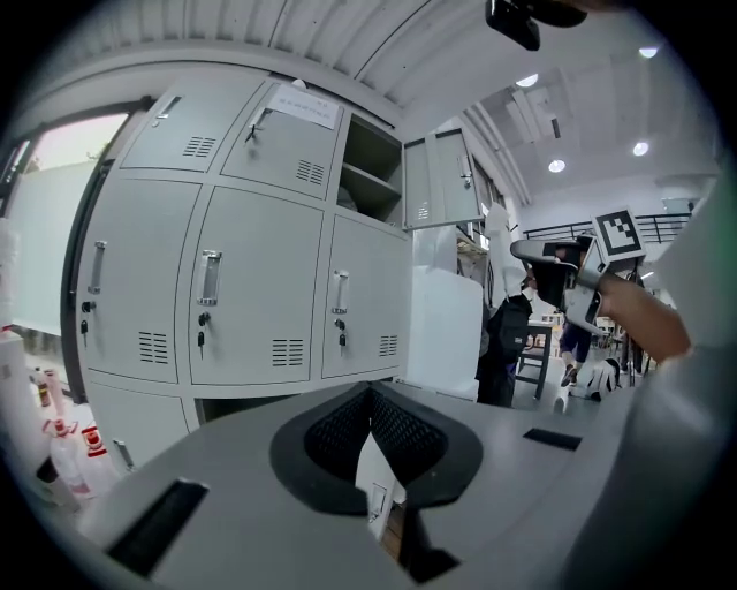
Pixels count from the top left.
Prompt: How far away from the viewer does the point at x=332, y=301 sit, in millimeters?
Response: 422

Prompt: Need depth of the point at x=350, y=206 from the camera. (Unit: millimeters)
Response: 586

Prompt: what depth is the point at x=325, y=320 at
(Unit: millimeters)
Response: 411

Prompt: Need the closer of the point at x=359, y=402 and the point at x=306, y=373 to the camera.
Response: point at x=359, y=402

